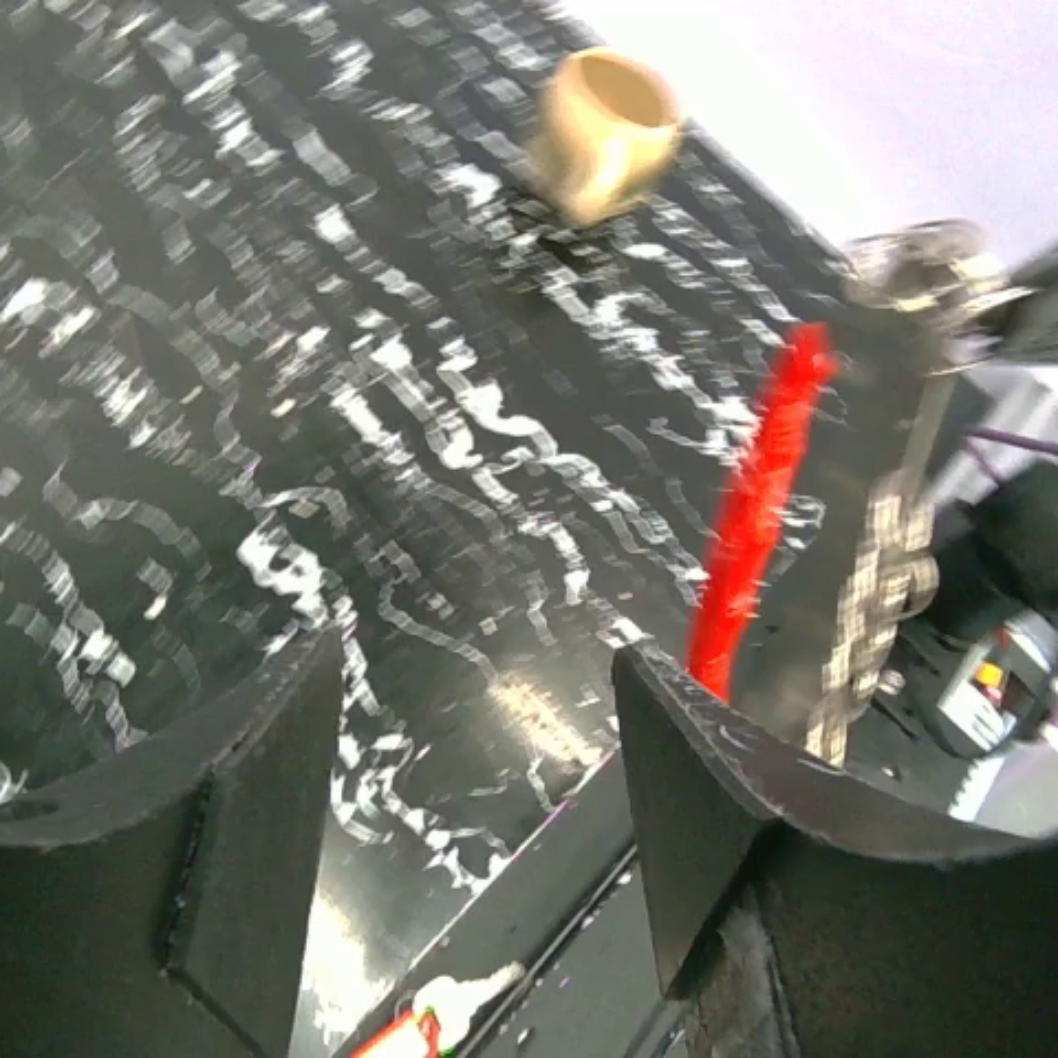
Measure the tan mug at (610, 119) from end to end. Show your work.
Actual size ~ 11.6 cm
Opposite edges: (556, 207), (644, 66)
Apparent size = sqrt((644 - 556)**2 + (207 - 66)**2) = 166 px
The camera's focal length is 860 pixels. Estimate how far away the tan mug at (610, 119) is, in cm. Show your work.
Distance from the camera = focal length * actual size / apparent size = 860 * 11.6 / 166 = 60.1 cm
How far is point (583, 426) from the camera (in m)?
0.540
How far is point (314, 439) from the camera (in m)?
0.472
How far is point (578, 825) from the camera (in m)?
0.416
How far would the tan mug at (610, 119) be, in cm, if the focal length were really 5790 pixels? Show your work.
Distance from the camera = focal length * actual size / apparent size = 5790 * 11.6 / 166 = 404.6 cm
